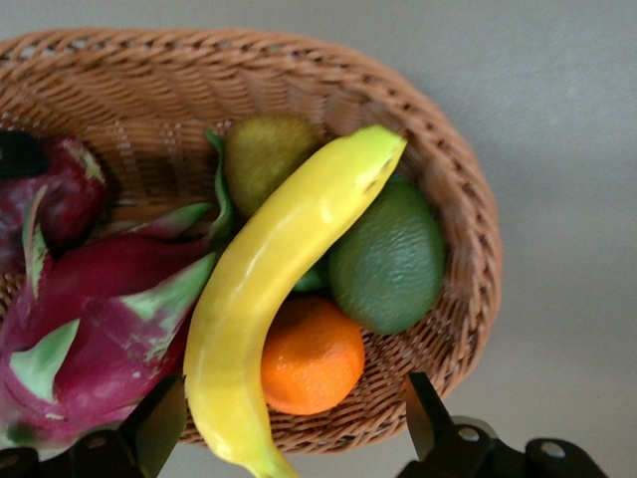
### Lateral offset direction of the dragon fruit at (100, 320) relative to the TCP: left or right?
To bring the tool in line with the dragon fruit at (100, 320), nudge it left.

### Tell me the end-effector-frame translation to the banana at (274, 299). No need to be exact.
The displacement from the fingertips to the banana at (274, 299) in the end-effector frame is 1 cm left, 3 cm up and 3 cm forward.

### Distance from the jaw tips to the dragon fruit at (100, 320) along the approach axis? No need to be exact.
Moving straight along its axis, the tool tip reaches the level of the dragon fruit at (100, 320) after 3 cm.

